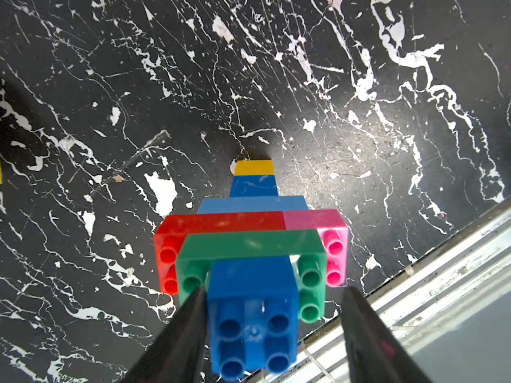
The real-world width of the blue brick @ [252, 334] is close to 3 cm.
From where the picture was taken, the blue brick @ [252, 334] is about 9 cm away.
